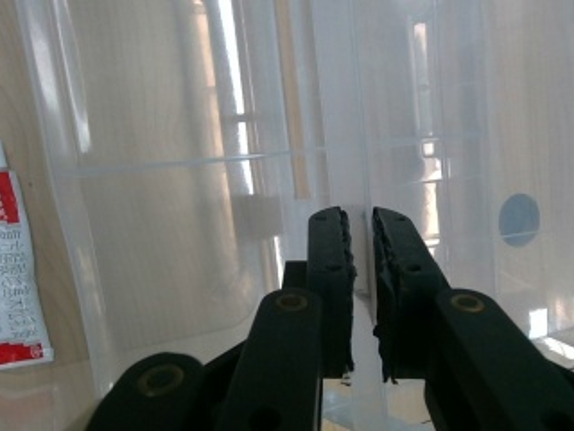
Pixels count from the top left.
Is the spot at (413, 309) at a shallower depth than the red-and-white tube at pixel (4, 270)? Yes
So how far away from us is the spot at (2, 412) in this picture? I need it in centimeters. About 22.0 cm
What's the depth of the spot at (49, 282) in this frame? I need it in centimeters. About 21.9 cm
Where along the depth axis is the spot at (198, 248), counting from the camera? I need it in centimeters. About 24.1 cm
